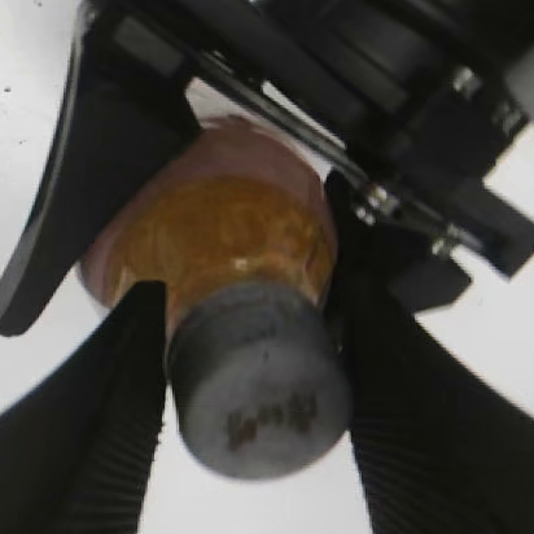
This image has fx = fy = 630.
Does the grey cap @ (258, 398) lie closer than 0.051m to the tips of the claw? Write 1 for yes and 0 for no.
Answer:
1
